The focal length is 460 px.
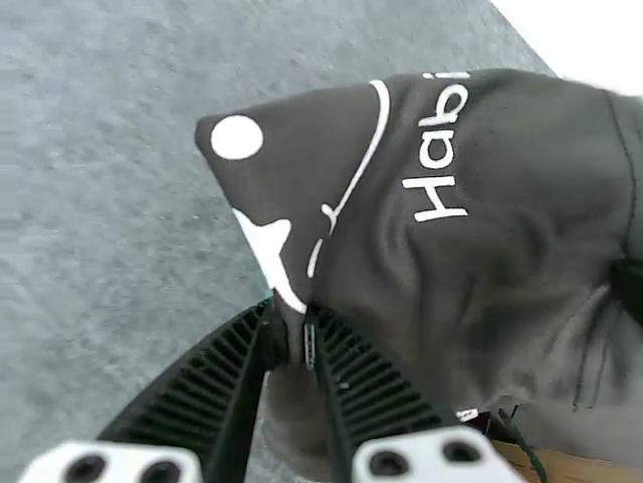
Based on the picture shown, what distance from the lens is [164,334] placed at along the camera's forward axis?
249 millimetres

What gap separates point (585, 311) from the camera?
0.165 m

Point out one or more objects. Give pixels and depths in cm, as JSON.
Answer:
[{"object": "black shirt", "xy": [452, 253], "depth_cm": 17.4}]

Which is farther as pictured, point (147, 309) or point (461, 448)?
point (147, 309)

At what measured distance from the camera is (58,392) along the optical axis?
0.227 metres

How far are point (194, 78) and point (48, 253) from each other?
14.0cm

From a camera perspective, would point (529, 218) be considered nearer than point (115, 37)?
Yes

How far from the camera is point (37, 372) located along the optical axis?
22.7 centimetres

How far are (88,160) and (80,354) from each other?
4.26 inches

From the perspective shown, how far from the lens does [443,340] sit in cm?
17.5

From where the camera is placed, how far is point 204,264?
0.874 feet

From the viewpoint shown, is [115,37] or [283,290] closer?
[283,290]

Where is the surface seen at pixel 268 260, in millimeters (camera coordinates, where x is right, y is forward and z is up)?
(-11, 124, -7)

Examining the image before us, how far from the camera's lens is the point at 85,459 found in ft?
0.235

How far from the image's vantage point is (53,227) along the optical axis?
248 millimetres

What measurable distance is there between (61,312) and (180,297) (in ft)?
0.194

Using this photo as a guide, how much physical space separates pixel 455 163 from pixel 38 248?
21.3cm

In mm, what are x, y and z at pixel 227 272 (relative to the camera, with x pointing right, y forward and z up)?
(-48, 269, -22)
